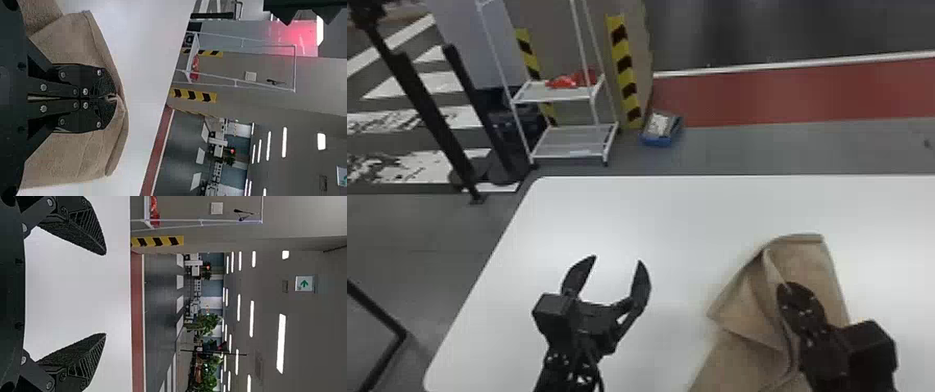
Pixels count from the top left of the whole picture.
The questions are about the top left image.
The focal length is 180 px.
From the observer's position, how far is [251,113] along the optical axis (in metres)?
2.272

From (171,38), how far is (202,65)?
1792 millimetres

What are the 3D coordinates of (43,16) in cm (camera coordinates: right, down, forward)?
(-15.5, -9.4, 20.6)

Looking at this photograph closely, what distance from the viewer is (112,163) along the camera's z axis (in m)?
0.360

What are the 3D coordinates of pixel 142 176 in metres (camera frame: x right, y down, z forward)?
(-0.102, 0.236, 0.529)

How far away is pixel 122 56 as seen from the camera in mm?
386

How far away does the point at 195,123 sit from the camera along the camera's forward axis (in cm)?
535.2

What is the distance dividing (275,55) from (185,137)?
9.280 feet

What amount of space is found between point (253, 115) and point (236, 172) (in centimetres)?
1253.6

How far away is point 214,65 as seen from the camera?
2313 mm

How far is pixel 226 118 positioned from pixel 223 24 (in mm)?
1401

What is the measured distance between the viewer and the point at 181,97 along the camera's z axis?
232.2 cm

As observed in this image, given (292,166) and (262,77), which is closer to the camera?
(262,77)

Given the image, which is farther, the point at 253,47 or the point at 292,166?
the point at 292,166

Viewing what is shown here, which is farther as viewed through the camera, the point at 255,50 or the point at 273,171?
the point at 273,171

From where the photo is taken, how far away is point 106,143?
344 millimetres

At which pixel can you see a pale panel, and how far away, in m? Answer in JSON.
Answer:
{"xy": [282, 36], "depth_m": 2.343}

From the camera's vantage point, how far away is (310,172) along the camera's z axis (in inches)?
145.27
